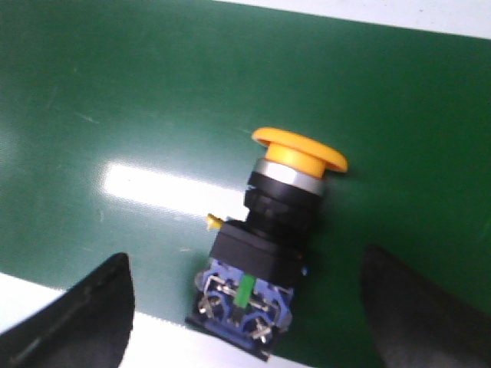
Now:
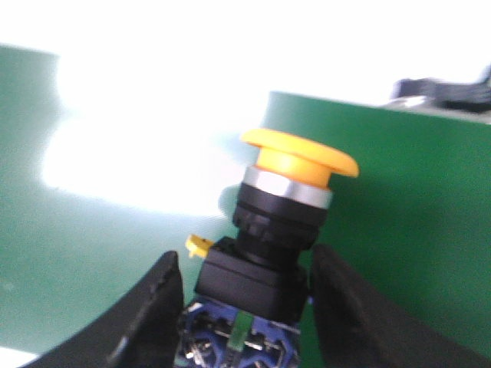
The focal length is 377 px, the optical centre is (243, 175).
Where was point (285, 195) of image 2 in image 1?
moved
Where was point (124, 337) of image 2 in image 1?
on the gripper
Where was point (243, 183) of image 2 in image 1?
moved
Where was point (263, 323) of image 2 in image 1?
moved
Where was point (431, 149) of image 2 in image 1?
out of view
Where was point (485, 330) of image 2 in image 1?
out of view
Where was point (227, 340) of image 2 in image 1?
moved
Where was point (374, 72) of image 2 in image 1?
out of view
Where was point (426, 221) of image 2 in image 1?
out of view
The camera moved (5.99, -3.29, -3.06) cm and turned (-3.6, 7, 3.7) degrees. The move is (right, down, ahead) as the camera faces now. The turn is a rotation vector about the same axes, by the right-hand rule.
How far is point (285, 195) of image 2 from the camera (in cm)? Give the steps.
In image 1: it moved, so can't triangulate
Depth by eye ≈ 10.5 cm
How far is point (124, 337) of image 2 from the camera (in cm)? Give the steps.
In image 1: it moves with the camera, so can't triangulate
Depth by eye ≈ 6.9 cm
